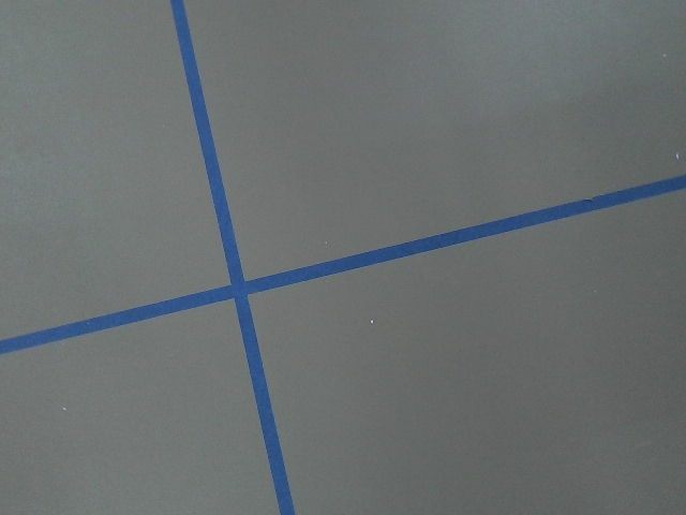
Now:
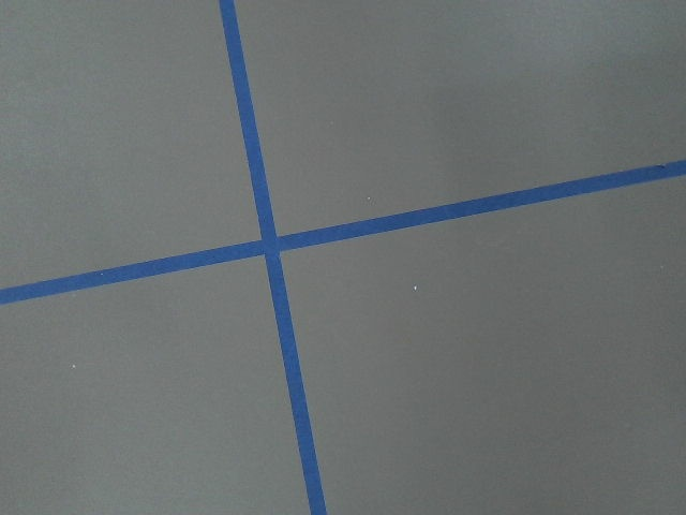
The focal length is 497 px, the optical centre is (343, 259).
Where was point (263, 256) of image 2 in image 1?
[232, 300]
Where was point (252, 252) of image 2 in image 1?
[222, 296]
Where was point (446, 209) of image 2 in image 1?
[396, 249]
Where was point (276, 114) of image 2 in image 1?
[239, 171]
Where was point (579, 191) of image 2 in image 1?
[515, 226]
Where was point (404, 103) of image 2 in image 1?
[354, 156]
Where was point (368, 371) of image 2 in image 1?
[332, 401]
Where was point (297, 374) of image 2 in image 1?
[267, 407]
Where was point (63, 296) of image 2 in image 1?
[53, 345]
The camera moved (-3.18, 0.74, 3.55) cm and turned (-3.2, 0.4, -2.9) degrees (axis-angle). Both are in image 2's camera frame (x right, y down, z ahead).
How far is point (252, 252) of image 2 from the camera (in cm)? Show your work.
Same point in image 1: (222, 296)
Lens distortion: small
Without the rotation = (222, 296) rotated by (3.2, -0.4, 2.9) degrees = (218, 262)
Parallax in x = 218 − 252 = -34 px
Pixels from centre = 218 − 343 = -125 px
Depth = (focal length × move right − pixels from centre × move ahead) / parallax = (497 × (-3.18) − (-125) × 3.55) / (-34) = (-1580.46 − (-443.75)) / (-34) = -1136.71 / (-34) = 33.4 cm
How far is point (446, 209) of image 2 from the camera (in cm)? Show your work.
Same point in image 1: (396, 249)
Lens distortion: small
Without the rotation = (396, 249) rotated by (3.2, -0.4, 2.9) degrees = (394, 224)
Parallax in x = 394 − 446 = -52 px
Pixels from centre = 394 − 343 = 51 px
Depth = (focal length × move right − pixels from centre × move ahead) / parallax = (497 × (-3.18) − 51 × 3.55) / (-52) = (-1580.46 − 181.05) / (-52) = -1761.51 / (-52) = 33.9 cm
